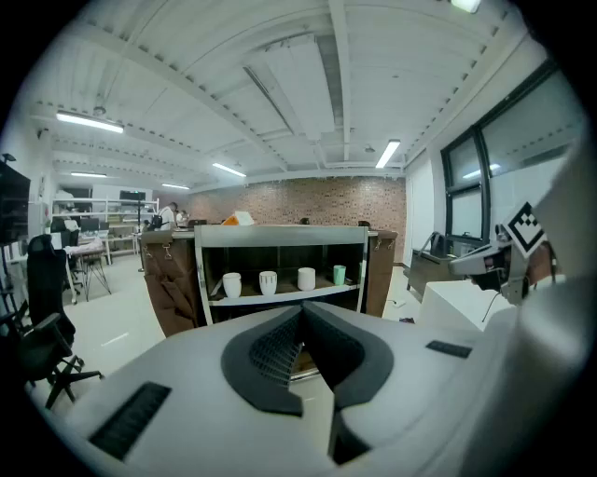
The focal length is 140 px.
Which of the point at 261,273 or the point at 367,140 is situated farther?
the point at 367,140

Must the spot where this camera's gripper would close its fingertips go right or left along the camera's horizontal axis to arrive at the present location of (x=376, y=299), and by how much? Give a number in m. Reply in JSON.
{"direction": "right", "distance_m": 0.477}

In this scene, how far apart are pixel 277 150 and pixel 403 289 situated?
3970 millimetres

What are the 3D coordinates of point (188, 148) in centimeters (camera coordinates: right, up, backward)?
(-254.4, 203.8, -240.1)

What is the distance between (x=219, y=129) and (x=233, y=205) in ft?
8.790

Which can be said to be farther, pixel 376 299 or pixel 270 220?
pixel 270 220

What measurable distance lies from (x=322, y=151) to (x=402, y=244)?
3203mm

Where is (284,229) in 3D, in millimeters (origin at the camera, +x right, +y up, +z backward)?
(-59, 30, -534)

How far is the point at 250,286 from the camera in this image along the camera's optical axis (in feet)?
2.184

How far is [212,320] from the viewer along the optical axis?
48.7cm

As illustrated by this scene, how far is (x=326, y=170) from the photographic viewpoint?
12.088ft

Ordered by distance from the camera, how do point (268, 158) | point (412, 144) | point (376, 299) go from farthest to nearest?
point (268, 158), point (412, 144), point (376, 299)

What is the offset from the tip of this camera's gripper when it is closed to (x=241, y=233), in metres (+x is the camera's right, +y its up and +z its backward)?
(-0.222, 0.068, -0.377)

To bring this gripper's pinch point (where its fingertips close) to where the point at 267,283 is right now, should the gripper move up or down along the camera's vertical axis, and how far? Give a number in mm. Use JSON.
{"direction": "down", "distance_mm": 145}

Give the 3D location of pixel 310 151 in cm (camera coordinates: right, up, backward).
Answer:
(23.5, 206.2, -305.7)

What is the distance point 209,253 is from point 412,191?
4.145 m

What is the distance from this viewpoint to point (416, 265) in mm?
1880

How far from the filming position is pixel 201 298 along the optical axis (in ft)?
1.695

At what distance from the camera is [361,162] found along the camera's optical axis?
125.99 inches

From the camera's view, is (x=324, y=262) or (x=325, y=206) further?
(x=325, y=206)

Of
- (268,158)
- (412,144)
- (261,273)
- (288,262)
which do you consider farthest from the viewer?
(268,158)

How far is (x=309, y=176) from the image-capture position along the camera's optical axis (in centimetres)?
382.2

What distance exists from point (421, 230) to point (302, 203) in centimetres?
307.6

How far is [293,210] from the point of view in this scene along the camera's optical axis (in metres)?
4.036

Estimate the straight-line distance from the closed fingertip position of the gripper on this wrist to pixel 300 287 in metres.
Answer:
0.570

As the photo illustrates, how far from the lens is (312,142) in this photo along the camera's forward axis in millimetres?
2278

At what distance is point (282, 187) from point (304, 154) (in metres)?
1.227
